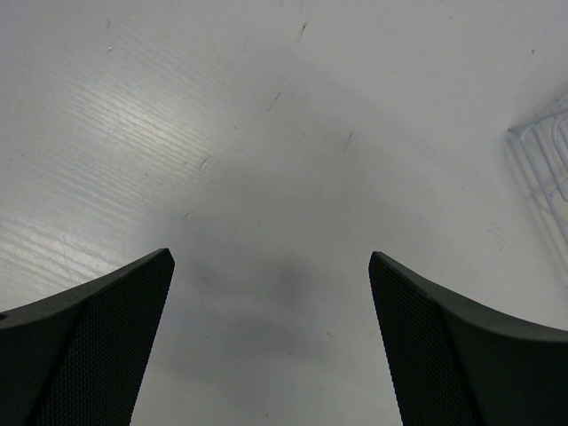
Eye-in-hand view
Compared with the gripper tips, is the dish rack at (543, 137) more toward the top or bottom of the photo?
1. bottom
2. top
2
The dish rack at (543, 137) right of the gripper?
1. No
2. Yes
2
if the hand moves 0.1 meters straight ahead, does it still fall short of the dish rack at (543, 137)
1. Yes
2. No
1
